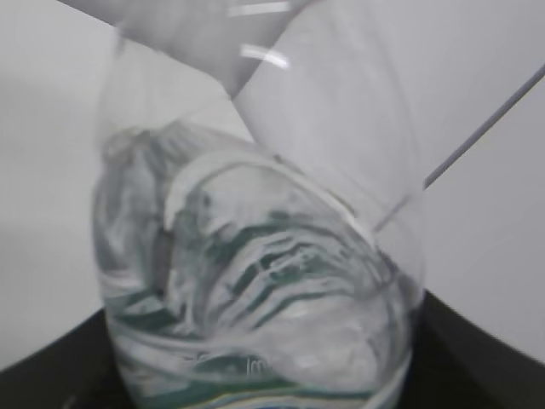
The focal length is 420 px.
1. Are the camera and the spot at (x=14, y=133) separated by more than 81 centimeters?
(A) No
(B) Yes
A
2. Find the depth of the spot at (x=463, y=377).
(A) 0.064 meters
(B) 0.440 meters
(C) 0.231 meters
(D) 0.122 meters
A
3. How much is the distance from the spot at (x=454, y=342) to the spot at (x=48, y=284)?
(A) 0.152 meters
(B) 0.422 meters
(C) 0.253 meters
C
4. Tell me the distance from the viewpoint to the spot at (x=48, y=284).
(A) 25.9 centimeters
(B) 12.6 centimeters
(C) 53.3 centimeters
A
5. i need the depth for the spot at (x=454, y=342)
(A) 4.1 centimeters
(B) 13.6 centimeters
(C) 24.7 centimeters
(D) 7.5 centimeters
D
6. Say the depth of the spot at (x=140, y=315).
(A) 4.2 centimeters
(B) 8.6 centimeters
B
